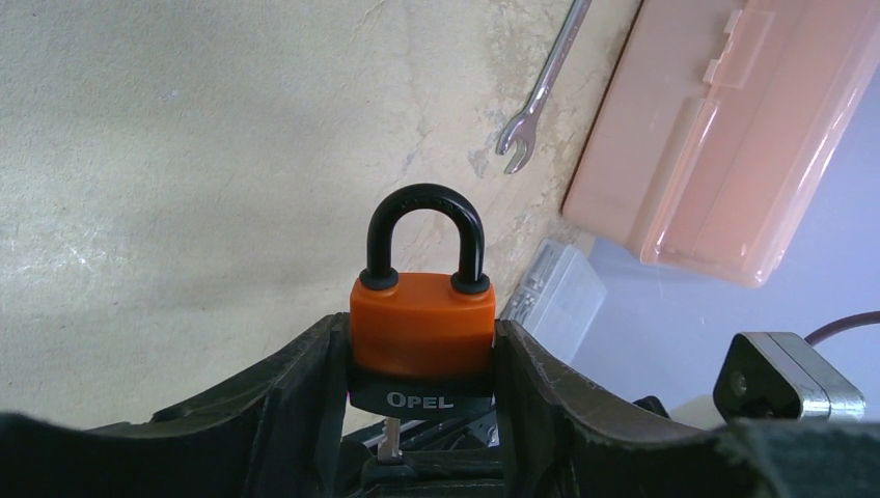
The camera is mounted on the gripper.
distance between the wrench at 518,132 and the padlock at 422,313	29.9 cm
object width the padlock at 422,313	4.0 cm
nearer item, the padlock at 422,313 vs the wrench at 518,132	The padlock
